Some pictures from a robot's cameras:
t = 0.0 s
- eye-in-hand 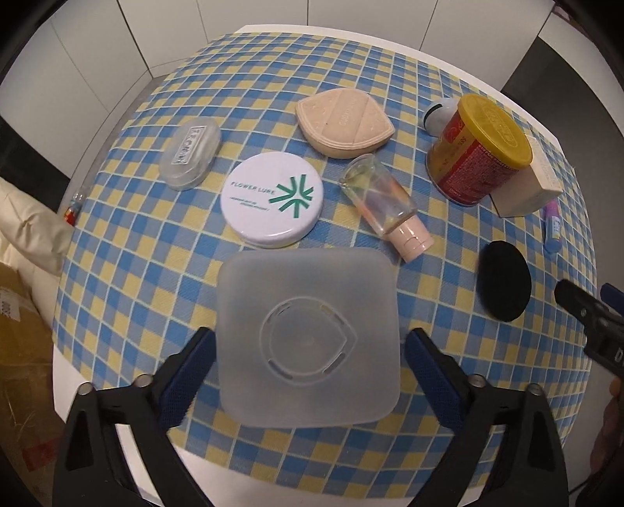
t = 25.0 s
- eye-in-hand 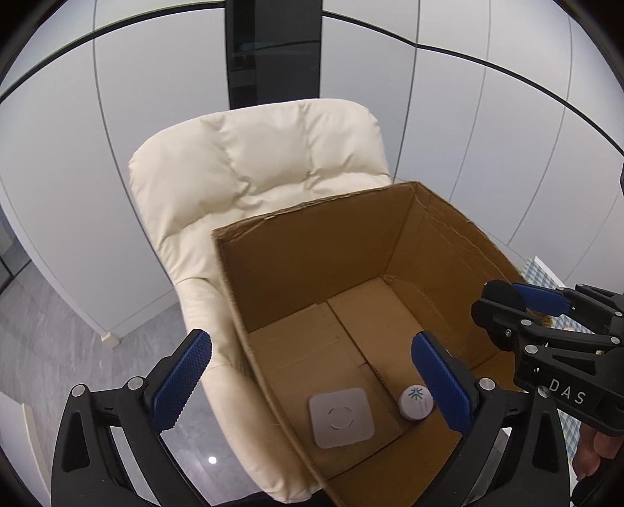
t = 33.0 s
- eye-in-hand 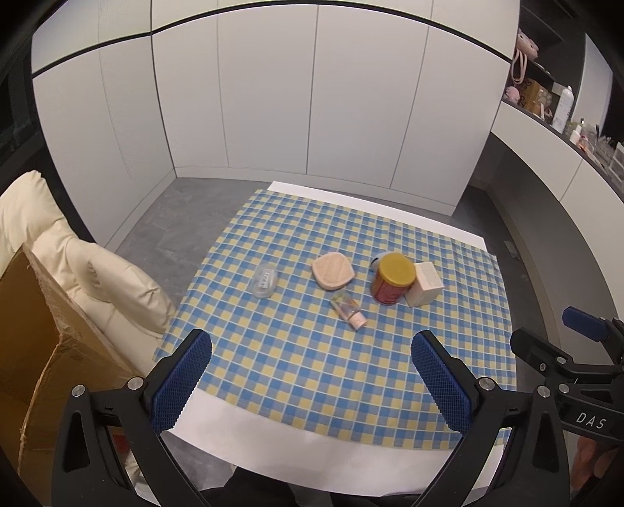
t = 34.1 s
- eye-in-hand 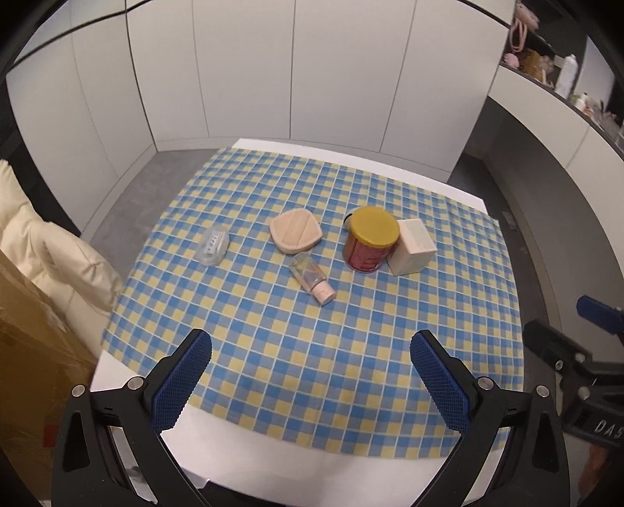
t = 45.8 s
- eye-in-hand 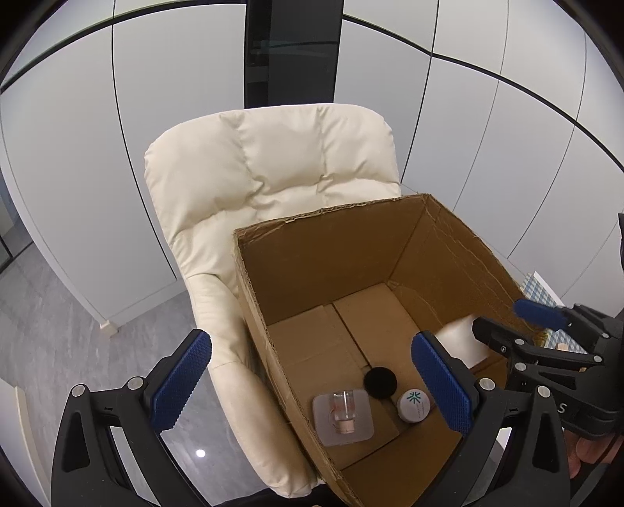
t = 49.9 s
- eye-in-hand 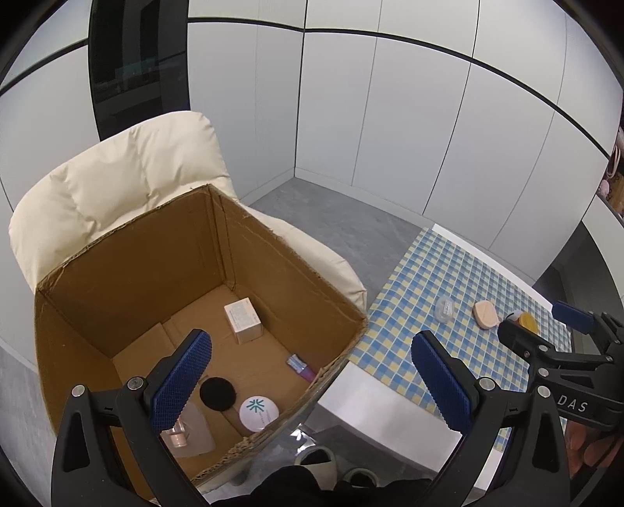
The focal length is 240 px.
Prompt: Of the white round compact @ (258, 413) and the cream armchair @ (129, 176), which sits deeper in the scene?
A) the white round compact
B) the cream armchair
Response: B

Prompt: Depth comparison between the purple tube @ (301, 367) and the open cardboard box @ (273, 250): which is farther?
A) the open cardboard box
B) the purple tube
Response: B

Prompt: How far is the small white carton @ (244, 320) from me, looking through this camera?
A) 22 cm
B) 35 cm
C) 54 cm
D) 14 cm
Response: B

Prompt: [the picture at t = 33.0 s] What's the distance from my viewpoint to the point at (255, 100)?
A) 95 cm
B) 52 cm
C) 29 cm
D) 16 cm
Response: A

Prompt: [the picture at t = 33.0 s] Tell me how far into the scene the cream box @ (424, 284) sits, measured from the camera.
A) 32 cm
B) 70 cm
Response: A

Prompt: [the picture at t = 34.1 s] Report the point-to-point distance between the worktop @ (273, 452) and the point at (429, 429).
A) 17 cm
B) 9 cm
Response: A

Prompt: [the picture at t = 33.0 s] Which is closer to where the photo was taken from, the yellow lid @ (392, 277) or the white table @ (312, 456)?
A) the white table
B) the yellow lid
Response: A

